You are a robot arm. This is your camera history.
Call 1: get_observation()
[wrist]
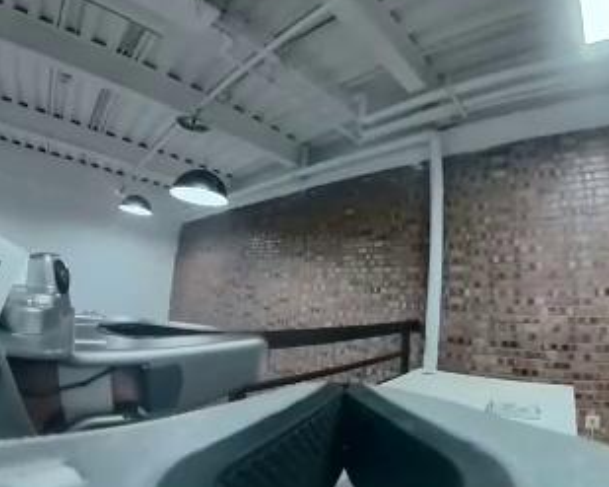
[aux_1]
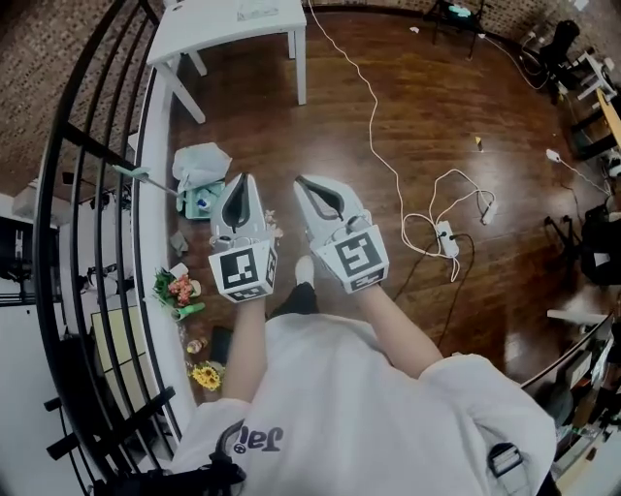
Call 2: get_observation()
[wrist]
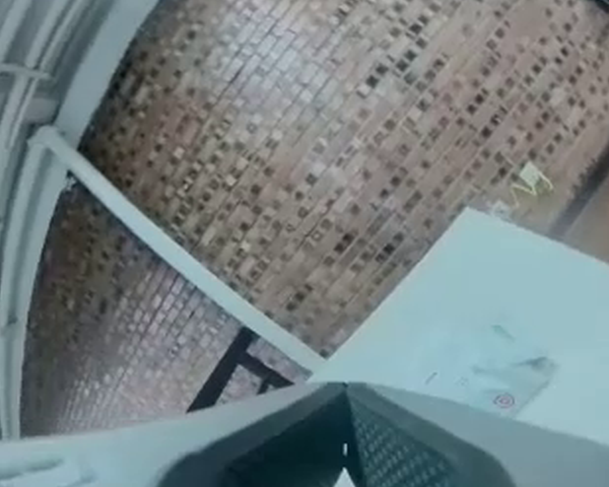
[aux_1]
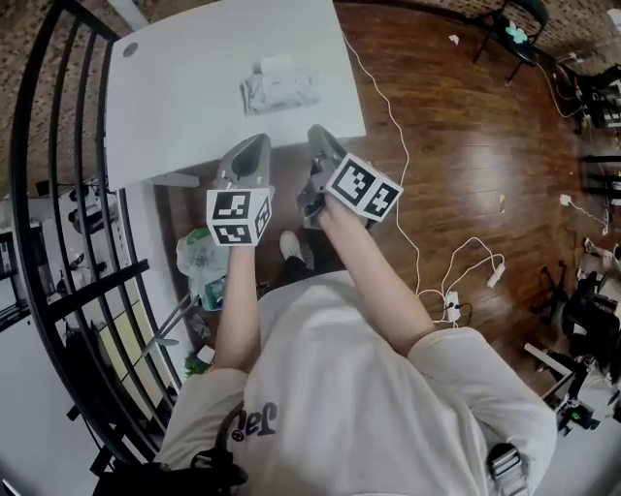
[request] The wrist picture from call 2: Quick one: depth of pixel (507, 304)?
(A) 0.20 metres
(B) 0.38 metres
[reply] (B)
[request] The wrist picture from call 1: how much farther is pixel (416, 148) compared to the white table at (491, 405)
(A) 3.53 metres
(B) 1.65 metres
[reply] (B)
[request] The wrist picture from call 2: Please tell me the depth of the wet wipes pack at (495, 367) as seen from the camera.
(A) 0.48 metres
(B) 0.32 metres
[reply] (B)
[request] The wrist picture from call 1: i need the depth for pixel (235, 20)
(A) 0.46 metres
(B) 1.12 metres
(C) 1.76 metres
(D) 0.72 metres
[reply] (C)
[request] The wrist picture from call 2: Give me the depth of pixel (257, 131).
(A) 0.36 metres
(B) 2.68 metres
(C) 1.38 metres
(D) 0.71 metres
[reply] (C)
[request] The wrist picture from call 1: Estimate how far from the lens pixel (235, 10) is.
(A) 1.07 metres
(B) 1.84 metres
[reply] (B)
